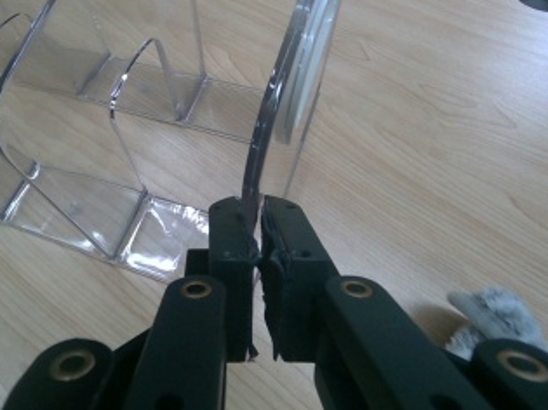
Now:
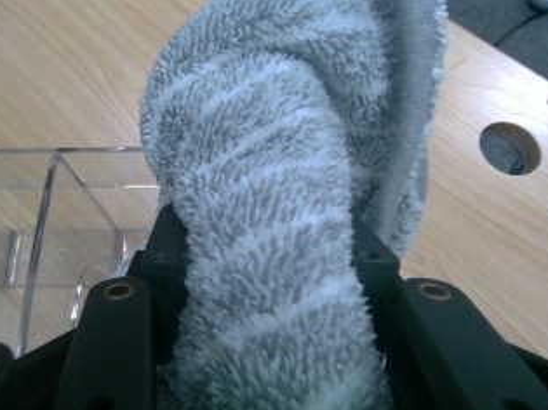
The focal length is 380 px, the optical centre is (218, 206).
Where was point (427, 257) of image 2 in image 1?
[475, 100]
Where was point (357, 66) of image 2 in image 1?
out of view
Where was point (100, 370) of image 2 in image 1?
on the gripper
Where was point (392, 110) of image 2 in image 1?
out of view
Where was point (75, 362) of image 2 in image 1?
on the gripper
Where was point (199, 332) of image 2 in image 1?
moved
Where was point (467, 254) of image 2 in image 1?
[523, 92]
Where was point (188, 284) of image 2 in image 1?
moved
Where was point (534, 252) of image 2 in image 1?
out of view
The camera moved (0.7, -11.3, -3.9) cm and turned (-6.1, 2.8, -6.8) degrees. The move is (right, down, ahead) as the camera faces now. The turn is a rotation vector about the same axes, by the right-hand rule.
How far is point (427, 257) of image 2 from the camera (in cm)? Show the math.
Match in image 1: (475, 100)
Lens distortion: small
With the camera's turn undone = (475, 100) rotated by (6.1, -2.8, 6.8) degrees = (469, 90)
Parallax in y = 90 - 257 = -167 px
Pixels from centre = 90 - 206 = -116 px
Depth = (focal length × move down - pixels from centre × move ahead) / parallax = (380 × (-11.3) - (-116) × (-3.9)) / (-167) = (-4294 - 452.4) / (-167) = -4746.4 / (-167) = 28.4 cm
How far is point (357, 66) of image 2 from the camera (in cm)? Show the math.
Match in image 1: out of view, so can't triangulate
Estimated depth ≈ 8.4 cm
